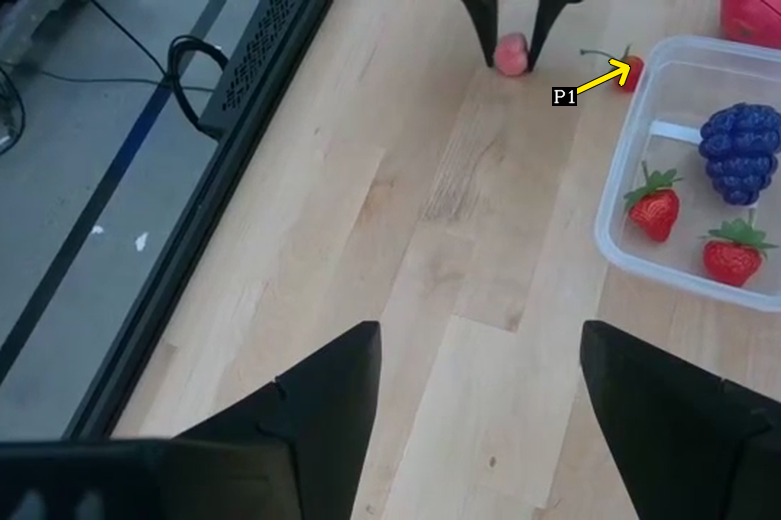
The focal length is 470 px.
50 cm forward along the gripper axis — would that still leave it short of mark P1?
no
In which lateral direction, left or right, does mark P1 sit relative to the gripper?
right
